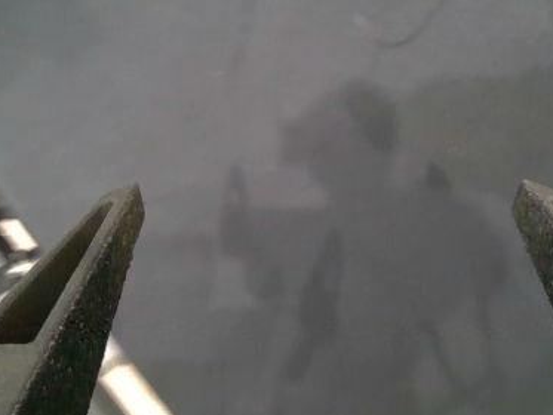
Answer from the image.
So how far away from us is the point at 165,141 in this picture? Report lengths in mm. Roughly is fine. Number only. 266
So how far away from us is the point at 482,255 in this picture? Report lengths in mm. Roughly is fine. Number only. 248
So how far away from us is the point at 150,263 in this picture? Report lengths in mm. Roughly is fine. Number only. 283
So how far away from us is the point at 194,341 in this picture? Report lengths in mm. Roughly is fine. Number only. 288
